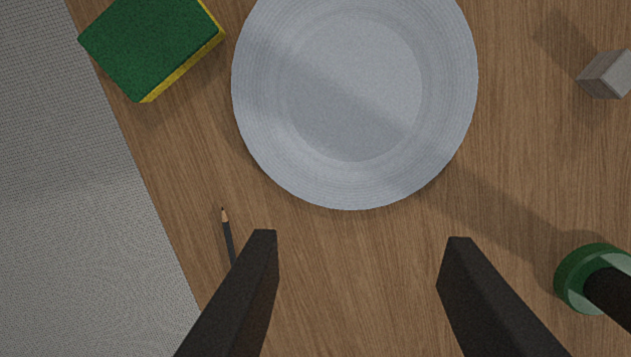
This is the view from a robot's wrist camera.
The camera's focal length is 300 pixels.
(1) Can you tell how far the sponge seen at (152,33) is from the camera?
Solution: Around 0.270 metres.
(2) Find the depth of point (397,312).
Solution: Around 0.373 metres.
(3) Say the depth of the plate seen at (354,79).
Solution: About 0.298 metres from the camera.
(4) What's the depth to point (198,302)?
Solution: 0.373 metres or so.
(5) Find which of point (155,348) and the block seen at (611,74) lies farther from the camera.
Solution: Point (155,348), by depth.
